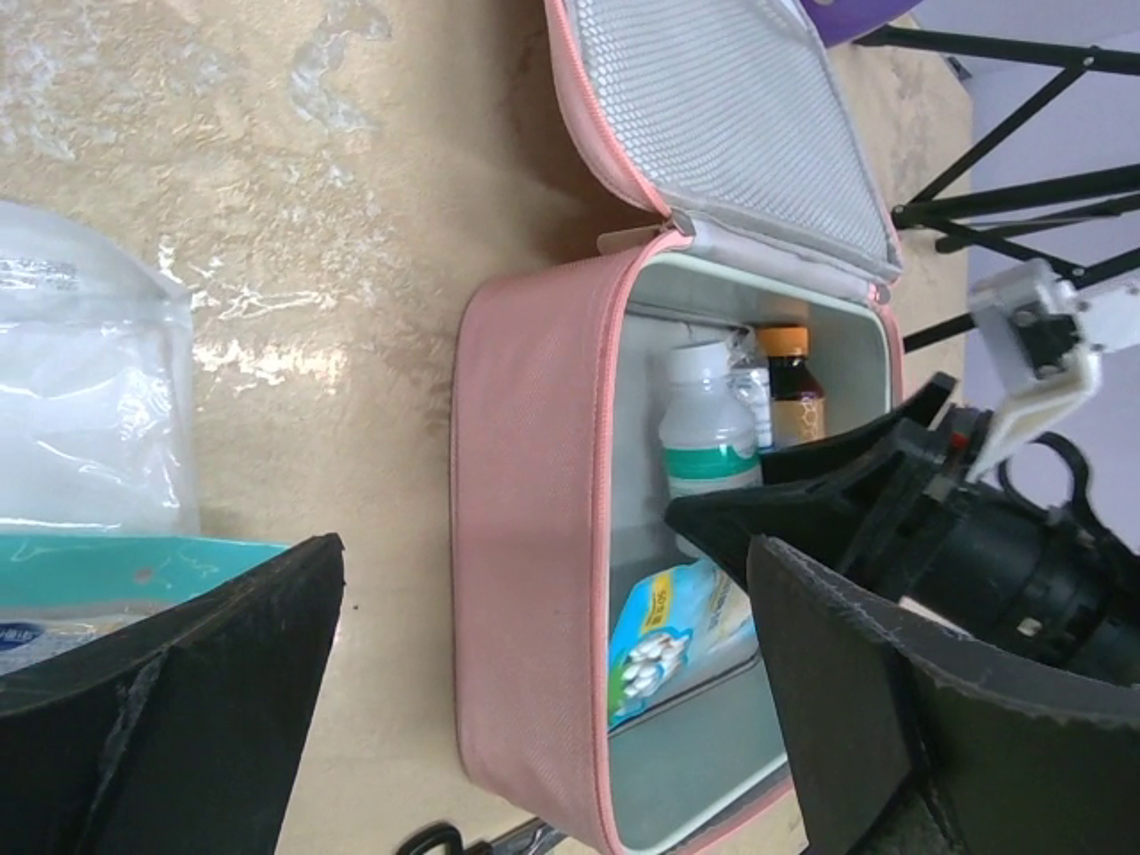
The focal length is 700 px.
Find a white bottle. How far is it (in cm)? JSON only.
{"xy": [706, 431], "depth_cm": 33.4}
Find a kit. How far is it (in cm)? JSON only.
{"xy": [702, 107], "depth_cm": 28.4}
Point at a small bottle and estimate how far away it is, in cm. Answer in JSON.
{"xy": [797, 392], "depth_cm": 39.4}
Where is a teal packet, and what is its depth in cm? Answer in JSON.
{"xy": [683, 631], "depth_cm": 34.3}
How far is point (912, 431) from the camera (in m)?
0.25
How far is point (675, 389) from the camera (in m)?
0.35
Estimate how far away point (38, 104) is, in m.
0.18
